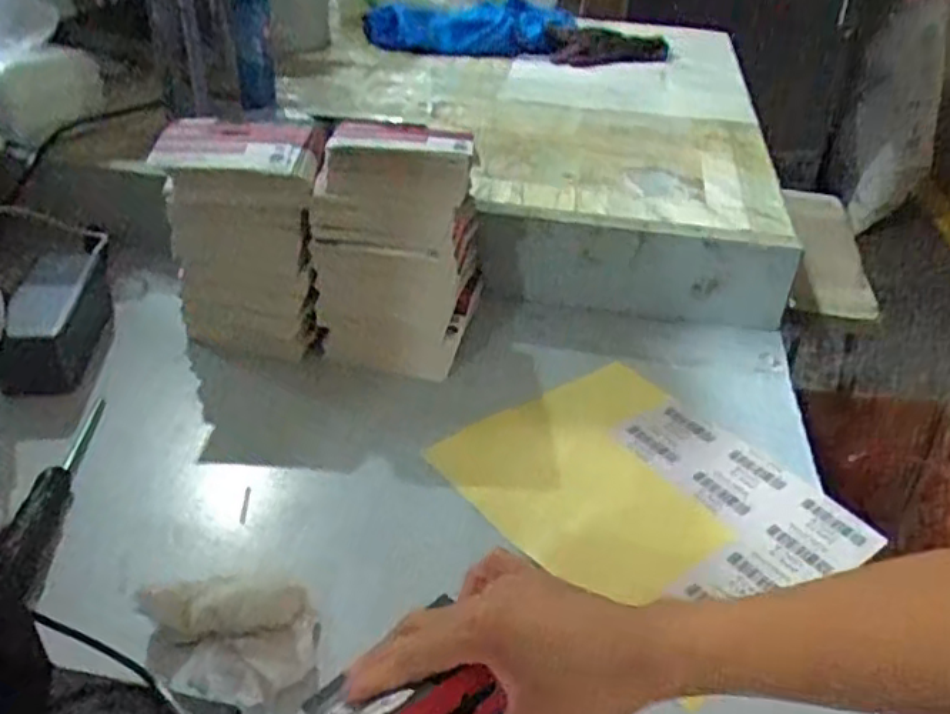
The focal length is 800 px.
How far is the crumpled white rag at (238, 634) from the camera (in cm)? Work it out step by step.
Opposite edges: (149, 642), (318, 642)
Physical size ≈ 8.8 cm
Apparent size = 318 - 149 = 169 px
Depth = focal length × physical size / apparent size = 800 × 8.8 / 169 = 41.7 cm
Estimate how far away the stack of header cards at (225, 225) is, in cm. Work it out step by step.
Opposite edges: (234, 121), (234, 352)
Physical size ≈ 18.2 cm
Apparent size = 352 - 121 = 231 px
Depth = focal length × physical size / apparent size = 800 × 18.2 / 231 = 63.0 cm
